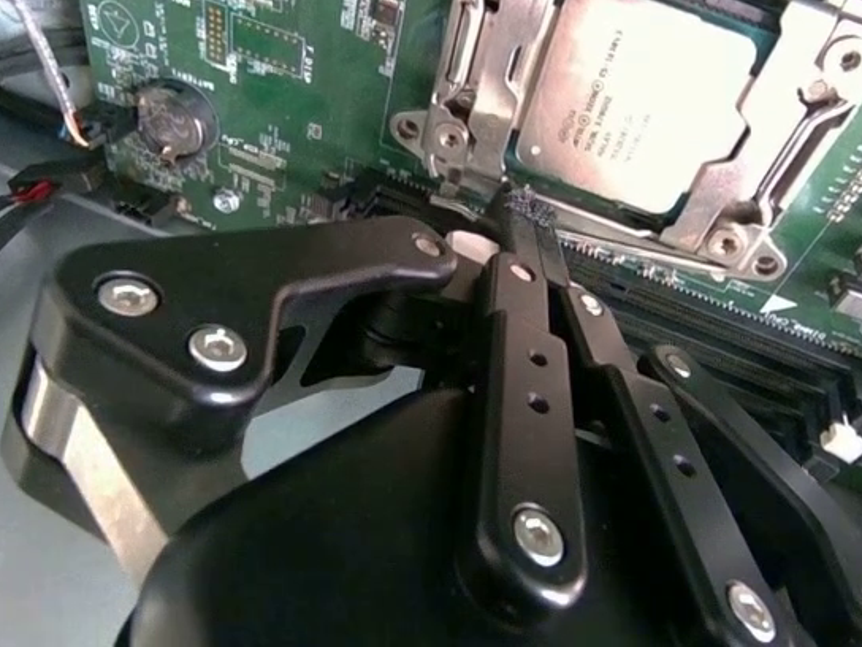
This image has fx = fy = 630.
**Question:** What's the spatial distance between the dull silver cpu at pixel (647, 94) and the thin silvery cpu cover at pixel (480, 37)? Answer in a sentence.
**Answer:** The distance is about 0.04 m.

